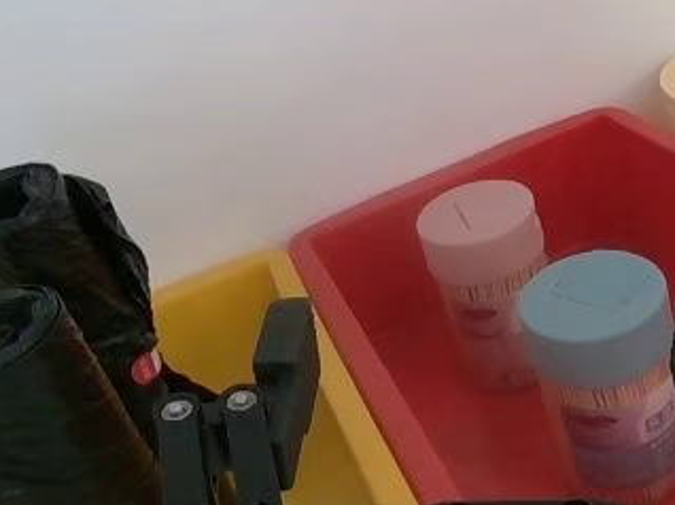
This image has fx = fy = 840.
The 3D distance between the jars located at (599, 378) and the slimmer red-marked roll located at (60, 238) comes to 17.1 cm.
In camera coordinates, the slimmer red-marked roll located at (60, 238) has a depth of 26.8 cm.
In this image, the depth of the spot at pixel (285, 47) is roughly 39.0 cm.
Between the spot at pixel (304, 60) and the jars located at (599, 378), the nearer to the camera turns out to be the jars located at (599, 378).
For the spot at pixel (608, 85) versus the spot at pixel (476, 416), closer to the camera is the spot at pixel (476, 416).
From the lens, the spot at pixel (179, 172) is about 39.6 cm away.
The distance between the lens and the spot at pixel (226, 47) is 38.2 cm.
The spot at pixel (414, 88) has a depth from the camera of 41.4 cm.
